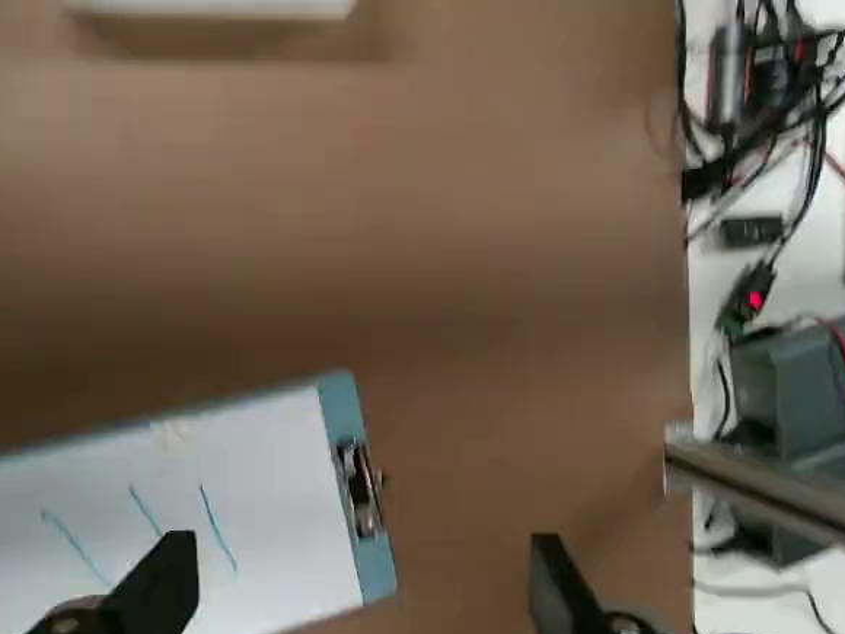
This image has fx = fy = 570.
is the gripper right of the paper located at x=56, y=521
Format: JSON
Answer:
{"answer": true}
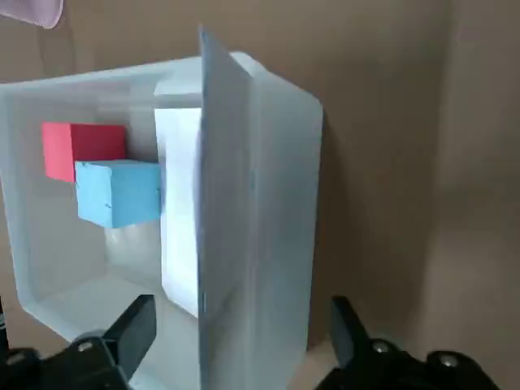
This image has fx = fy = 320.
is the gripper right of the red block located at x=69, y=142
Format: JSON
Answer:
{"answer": true}
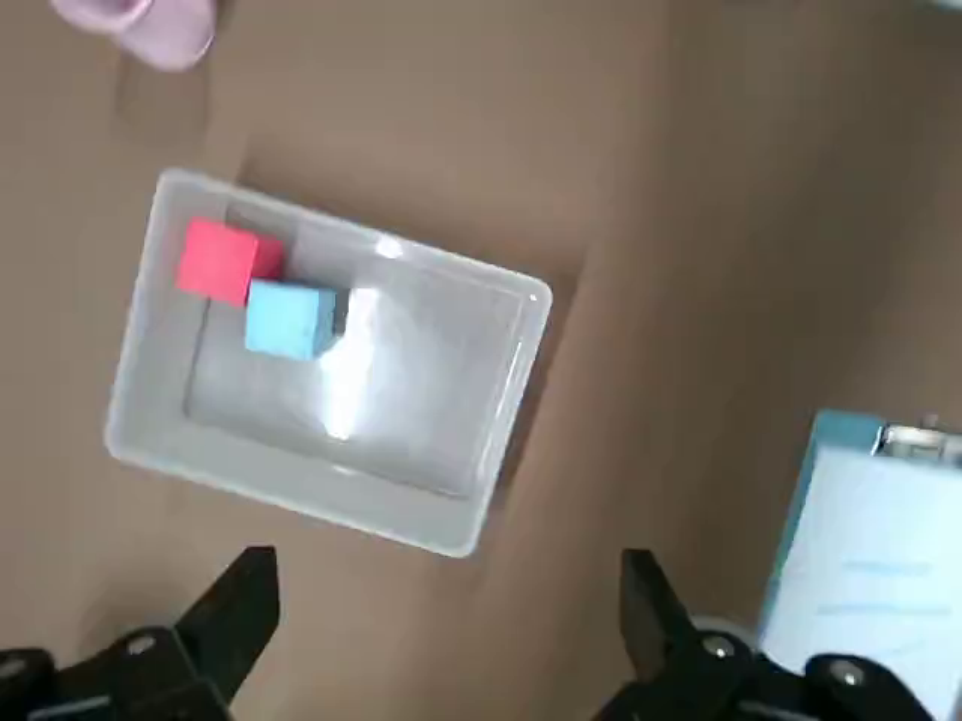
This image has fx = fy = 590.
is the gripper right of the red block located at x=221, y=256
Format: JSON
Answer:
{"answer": true}
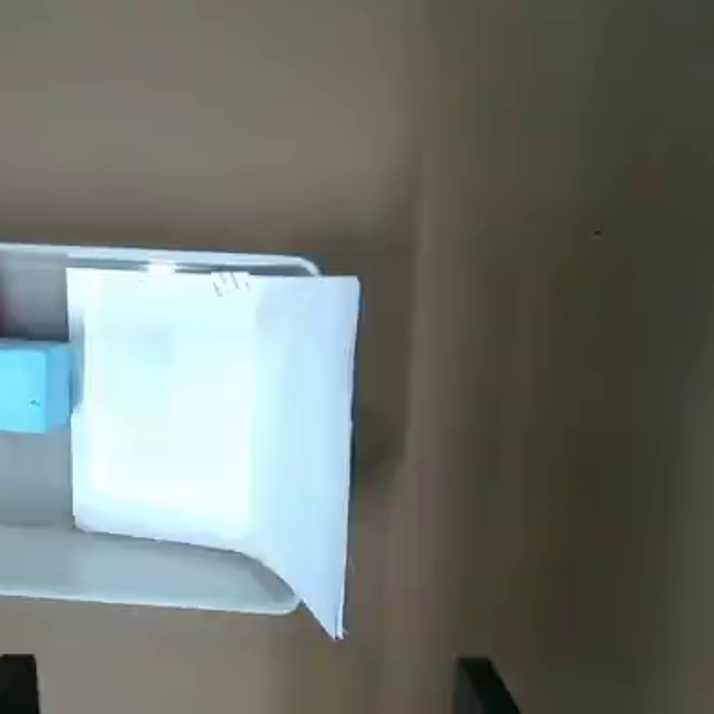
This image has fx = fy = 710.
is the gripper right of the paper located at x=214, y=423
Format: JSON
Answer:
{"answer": true}
